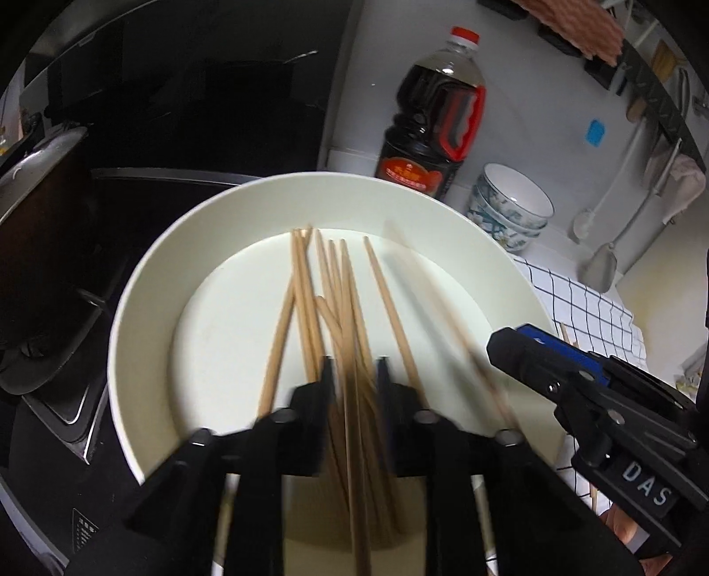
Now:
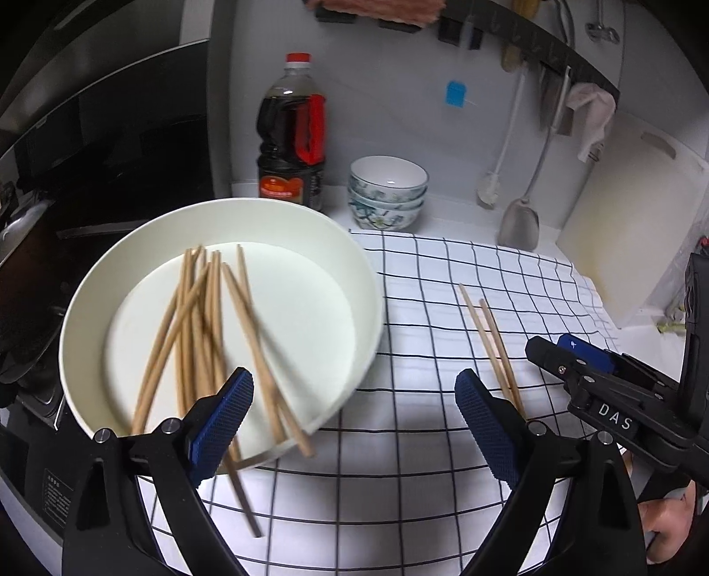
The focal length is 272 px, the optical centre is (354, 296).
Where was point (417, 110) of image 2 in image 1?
[548, 130]
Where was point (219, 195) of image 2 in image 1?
[321, 162]
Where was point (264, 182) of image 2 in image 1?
[394, 164]
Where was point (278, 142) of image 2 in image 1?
[427, 123]
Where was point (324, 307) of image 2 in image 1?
[472, 340]
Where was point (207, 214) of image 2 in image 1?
[330, 189]
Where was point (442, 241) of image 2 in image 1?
[548, 273]
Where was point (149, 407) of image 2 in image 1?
hidden
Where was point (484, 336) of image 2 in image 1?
hidden
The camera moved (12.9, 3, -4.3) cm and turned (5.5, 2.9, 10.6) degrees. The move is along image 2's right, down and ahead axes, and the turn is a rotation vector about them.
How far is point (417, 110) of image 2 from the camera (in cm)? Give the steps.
Match in image 1: (548, 130)
Lens distortion: too large to triangulate
Estimated depth ≈ 35.5 cm
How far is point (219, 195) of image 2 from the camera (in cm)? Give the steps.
Match in image 1: (321, 162)
Lens distortion: too large to triangulate
Estimated depth ≈ 37.9 cm
